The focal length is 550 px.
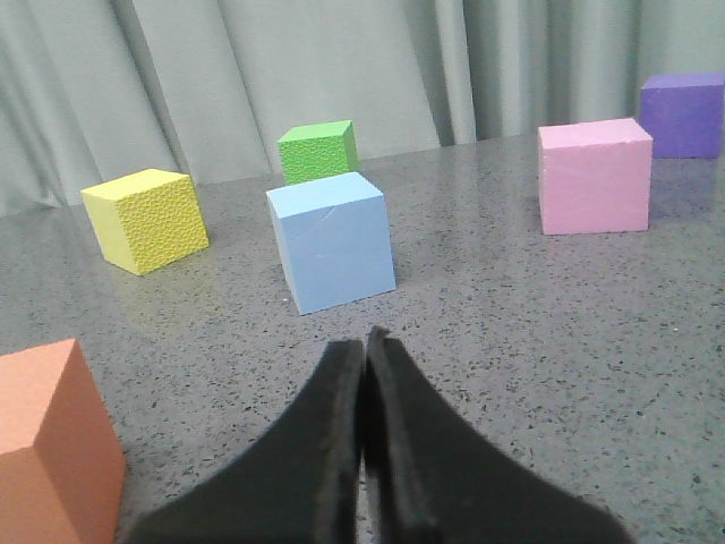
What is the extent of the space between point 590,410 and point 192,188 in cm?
32.2

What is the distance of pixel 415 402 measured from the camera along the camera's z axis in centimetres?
8.9

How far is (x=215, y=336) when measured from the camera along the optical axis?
12.33 inches

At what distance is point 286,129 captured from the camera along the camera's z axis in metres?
0.63

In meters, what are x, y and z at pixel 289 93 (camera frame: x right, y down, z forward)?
(-0.081, -0.168, 0.610)

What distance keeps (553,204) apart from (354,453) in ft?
1.00

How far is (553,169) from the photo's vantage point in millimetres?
352

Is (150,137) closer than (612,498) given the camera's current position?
No

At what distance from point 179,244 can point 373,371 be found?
0.35 metres

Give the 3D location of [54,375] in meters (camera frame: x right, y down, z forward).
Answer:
(-0.101, 0.042, 0.184)

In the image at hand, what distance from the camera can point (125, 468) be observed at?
0.23 metres

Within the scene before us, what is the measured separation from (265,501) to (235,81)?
578mm

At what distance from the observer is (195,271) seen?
403mm

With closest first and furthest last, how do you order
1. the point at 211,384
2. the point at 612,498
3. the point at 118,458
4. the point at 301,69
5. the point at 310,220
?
1. the point at 612,498
2. the point at 118,458
3. the point at 211,384
4. the point at 310,220
5. the point at 301,69

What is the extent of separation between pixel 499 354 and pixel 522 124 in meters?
0.44

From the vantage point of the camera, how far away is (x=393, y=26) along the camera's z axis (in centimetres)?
58.2

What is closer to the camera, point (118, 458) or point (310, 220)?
point (118, 458)

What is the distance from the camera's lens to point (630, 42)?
616mm

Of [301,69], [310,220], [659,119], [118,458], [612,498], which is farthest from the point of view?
[301,69]

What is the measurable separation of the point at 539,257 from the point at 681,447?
161mm

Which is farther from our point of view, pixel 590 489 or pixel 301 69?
pixel 301 69

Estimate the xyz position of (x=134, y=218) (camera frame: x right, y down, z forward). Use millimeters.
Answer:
(-164, -20, 399)

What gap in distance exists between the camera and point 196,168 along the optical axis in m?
0.62
